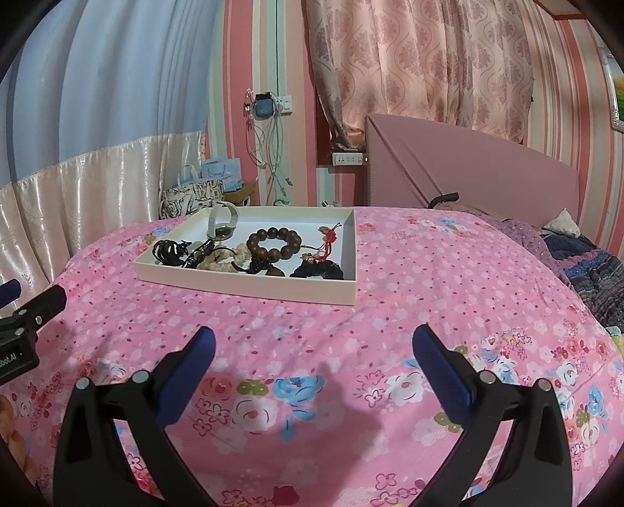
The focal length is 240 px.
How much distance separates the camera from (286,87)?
91.6 cm

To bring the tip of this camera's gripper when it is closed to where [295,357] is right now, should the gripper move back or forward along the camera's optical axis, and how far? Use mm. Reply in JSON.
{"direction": "forward", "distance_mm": 74}

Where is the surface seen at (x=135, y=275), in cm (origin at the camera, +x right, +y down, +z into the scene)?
(-29.3, 3.3, 32.0)

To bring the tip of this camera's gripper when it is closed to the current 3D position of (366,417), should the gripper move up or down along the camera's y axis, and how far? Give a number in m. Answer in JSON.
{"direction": "down", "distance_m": 0.085}

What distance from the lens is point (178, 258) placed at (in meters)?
0.336

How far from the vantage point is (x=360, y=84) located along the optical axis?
887 millimetres

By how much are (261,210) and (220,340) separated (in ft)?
1.029

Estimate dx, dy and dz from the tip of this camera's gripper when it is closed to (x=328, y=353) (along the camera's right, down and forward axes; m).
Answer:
(0.013, 0.052, 0.077)

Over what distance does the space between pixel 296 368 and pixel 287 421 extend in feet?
0.170

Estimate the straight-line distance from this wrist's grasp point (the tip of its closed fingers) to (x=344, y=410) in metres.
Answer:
0.088

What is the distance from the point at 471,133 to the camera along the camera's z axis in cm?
95.2

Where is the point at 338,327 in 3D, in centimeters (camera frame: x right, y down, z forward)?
(2.7, 7.2, 23.7)

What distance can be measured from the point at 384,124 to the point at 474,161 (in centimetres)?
53.7

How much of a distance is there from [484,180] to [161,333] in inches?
56.47

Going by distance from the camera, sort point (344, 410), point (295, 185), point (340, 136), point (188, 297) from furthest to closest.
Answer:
point (295, 185) → point (340, 136) → point (188, 297) → point (344, 410)

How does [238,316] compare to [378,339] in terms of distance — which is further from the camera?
[238,316]

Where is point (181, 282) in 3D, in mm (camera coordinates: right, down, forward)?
(-178, 36, 291)

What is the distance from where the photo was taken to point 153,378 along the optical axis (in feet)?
0.200

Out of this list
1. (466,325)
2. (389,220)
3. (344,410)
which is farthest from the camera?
(389,220)

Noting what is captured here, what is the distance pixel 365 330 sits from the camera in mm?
230

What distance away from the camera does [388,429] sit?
0.135 m

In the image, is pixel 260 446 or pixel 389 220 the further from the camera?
pixel 389 220

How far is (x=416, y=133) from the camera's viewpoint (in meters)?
0.953

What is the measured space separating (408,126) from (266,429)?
119.0cm

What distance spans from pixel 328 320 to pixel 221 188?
0.751m

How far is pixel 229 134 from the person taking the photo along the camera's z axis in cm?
102.3
